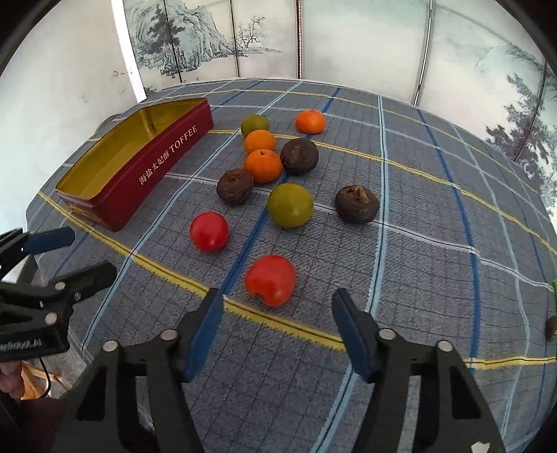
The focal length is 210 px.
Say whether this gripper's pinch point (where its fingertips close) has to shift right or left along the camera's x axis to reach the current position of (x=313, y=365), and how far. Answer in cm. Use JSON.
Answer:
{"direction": "right", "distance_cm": 2.3}

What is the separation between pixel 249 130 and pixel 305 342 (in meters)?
0.24

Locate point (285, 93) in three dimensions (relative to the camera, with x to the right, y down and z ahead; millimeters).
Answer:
(21, -311, 390)

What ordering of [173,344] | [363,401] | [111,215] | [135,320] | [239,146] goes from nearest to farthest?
[173,344] → [363,401] → [135,320] → [111,215] → [239,146]

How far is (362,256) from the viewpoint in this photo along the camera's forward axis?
16.0 cm

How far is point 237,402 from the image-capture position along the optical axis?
10.2cm

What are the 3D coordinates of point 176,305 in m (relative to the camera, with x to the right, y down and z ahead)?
(-0.074, 0.051, 0.142)

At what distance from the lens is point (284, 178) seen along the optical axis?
0.706ft

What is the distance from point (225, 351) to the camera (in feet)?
0.40

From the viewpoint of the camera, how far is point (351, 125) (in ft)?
0.95

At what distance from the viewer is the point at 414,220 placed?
17.8 centimetres

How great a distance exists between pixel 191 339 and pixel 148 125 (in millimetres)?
433

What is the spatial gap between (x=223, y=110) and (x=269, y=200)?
0.944 feet

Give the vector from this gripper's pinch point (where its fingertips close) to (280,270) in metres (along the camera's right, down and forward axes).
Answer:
(0.001, -0.016, 0.000)

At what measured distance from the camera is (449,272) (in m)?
0.14

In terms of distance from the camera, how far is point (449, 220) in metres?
0.17

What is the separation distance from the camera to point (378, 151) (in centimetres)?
24.4

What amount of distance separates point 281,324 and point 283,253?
0.06 m

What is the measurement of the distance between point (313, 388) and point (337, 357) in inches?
1.00

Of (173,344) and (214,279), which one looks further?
(214,279)

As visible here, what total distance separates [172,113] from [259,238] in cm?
31.4

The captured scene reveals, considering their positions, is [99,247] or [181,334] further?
[99,247]

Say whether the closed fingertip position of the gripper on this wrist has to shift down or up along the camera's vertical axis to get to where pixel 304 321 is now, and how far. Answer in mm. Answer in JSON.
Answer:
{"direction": "down", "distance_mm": 20}

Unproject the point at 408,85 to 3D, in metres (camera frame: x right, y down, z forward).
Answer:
(0.509, -0.580, 0.547)

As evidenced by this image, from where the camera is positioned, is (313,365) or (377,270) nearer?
(313,365)

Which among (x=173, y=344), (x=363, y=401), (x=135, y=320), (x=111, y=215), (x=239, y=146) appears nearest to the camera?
(x=173, y=344)

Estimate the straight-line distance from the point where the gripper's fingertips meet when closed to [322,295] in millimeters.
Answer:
34
